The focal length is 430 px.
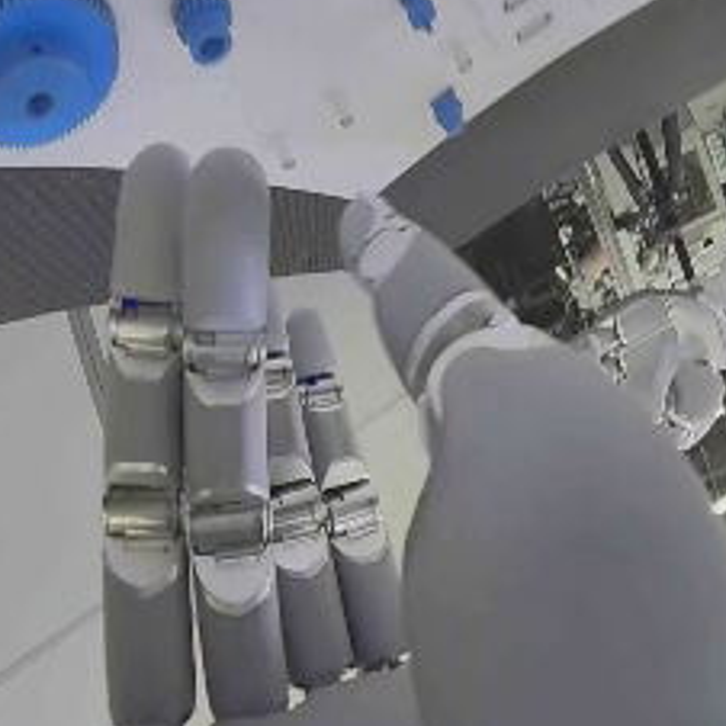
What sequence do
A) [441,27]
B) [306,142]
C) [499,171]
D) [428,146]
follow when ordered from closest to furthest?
1. [441,27]
2. [306,142]
3. [428,146]
4. [499,171]

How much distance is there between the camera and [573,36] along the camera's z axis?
0.269m

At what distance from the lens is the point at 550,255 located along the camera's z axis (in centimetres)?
182.9

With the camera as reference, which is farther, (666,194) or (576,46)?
(666,194)

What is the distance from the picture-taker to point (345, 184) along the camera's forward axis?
0.362 metres

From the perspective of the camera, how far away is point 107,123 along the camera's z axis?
0.577 feet

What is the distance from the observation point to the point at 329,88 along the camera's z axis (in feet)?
0.773

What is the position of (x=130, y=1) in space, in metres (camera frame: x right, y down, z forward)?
(-0.088, -0.105, 0.129)

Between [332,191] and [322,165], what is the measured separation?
4.7cm

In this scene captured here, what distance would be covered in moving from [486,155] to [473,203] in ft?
0.451

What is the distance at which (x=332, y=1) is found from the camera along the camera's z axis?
17.8cm

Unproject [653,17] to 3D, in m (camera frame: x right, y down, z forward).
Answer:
(0.231, -0.242, 0.270)

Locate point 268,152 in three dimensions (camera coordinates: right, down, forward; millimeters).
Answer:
(-62, -107, 266)

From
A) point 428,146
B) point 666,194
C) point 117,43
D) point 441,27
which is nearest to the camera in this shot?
point 117,43

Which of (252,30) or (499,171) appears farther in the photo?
(499,171)

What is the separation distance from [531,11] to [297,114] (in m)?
0.149

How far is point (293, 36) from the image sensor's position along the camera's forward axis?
188 millimetres

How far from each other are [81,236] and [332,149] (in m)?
0.173

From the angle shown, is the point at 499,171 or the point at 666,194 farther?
the point at 666,194

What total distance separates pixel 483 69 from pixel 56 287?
12.50 inches

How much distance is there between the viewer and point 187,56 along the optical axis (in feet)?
0.552

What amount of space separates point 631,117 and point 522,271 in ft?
5.009

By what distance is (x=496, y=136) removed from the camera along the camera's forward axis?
0.405 metres
